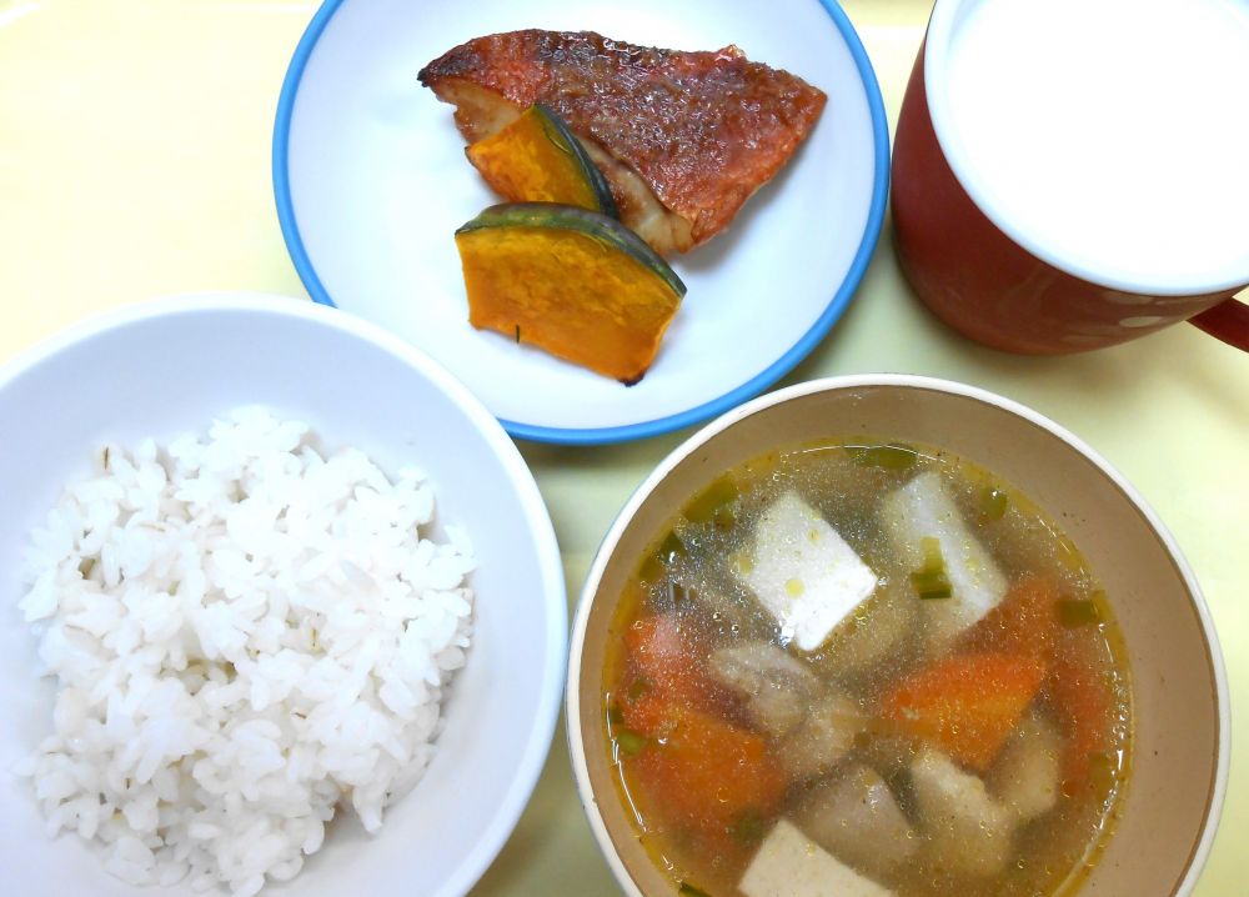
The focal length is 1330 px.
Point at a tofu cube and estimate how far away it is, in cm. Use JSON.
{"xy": [956, 552], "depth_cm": 27.6}
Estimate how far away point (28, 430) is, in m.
0.261
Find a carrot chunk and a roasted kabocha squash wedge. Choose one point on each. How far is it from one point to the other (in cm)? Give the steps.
Carrot chunk: at (966, 703), depth ≈ 27.0 cm
Roasted kabocha squash wedge: at (568, 285), depth ≈ 28.6 cm
Difference across the image ≈ 11.9 cm
Depth difference = 28.6 − 27.0 = 1.6 cm
Total distance = √(difference across the image² + depth difference²) = √(11.9² + 1.6²) = 12.0 cm
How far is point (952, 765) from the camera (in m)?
0.267
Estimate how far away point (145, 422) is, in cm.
27.5
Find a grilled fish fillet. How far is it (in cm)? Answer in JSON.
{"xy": [640, 119], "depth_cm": 29.4}
